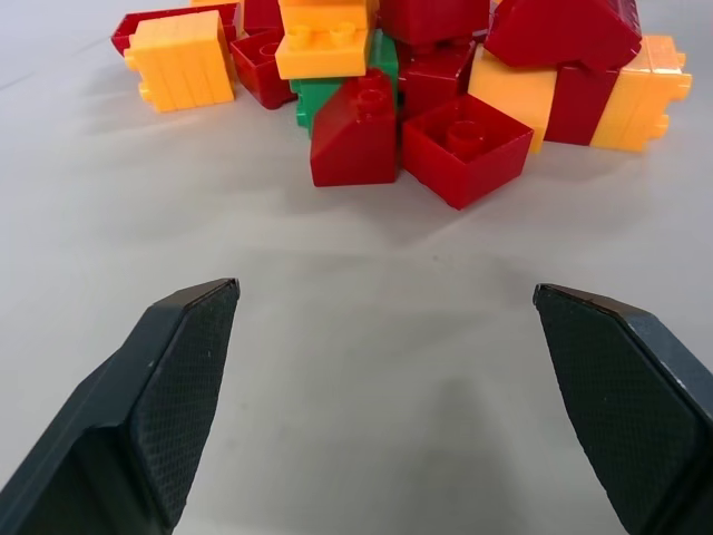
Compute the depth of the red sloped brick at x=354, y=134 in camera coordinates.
approximately 15.7 cm
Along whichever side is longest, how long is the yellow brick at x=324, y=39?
approximately 3.4 cm
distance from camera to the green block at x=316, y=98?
approximately 17.7 cm
